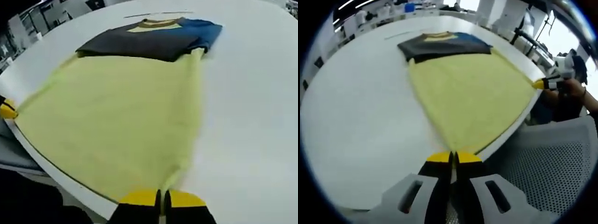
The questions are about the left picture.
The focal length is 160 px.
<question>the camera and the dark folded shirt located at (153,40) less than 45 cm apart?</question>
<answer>Yes.</answer>
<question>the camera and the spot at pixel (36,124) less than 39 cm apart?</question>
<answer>Yes.</answer>
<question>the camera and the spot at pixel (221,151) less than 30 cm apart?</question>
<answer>Yes.</answer>
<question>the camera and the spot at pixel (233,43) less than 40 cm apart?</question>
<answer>Yes.</answer>
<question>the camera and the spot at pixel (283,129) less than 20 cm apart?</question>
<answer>Yes.</answer>
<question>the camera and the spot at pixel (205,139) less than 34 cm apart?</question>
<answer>Yes.</answer>
